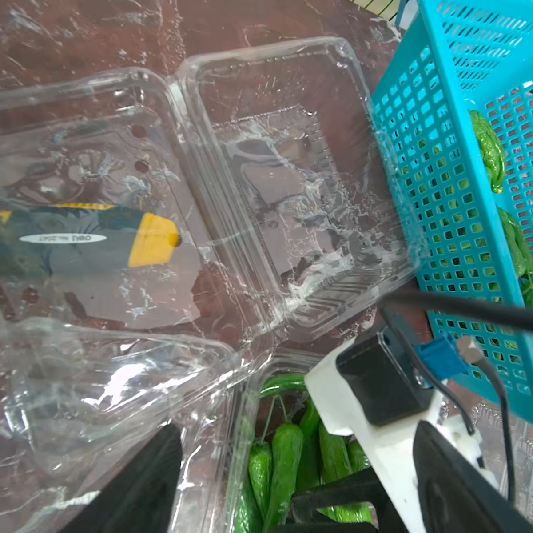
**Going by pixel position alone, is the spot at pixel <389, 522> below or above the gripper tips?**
Below

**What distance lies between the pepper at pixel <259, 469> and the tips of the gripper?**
About 13.4 cm

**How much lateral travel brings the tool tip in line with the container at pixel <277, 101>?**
1.6 cm left

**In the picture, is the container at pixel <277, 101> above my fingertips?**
Yes

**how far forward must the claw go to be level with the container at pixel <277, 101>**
About 23.2 cm

